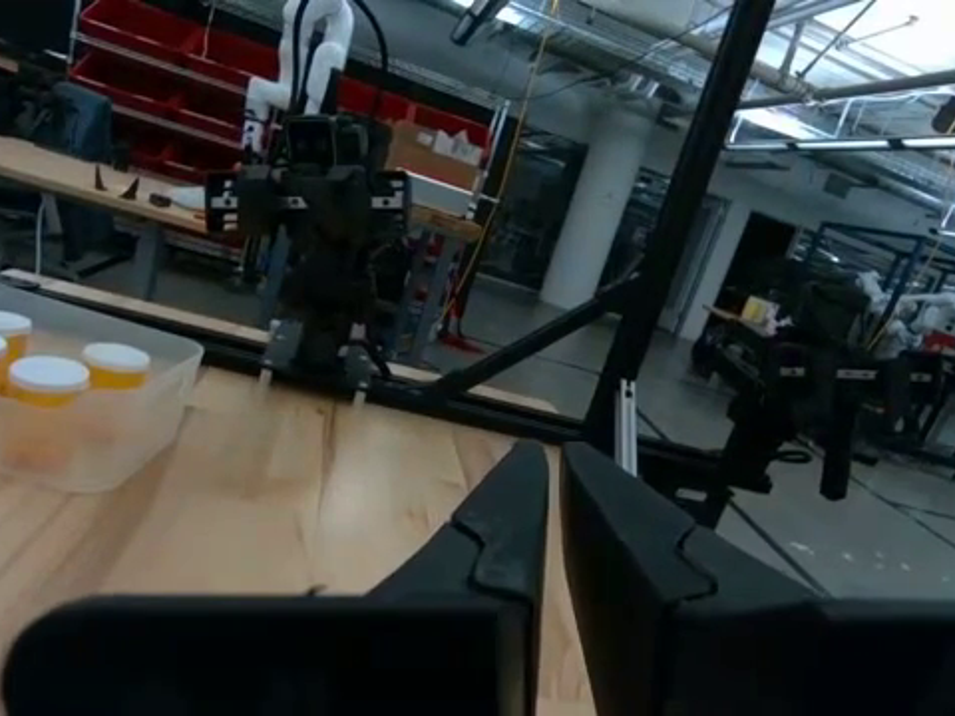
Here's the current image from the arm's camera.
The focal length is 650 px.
| L/R offset from the gripper to the white cap near x=42, y=374 | left by 0.315 metres |
| TCP approach offset of the white cap near x=42, y=374 | 0.299 metres |
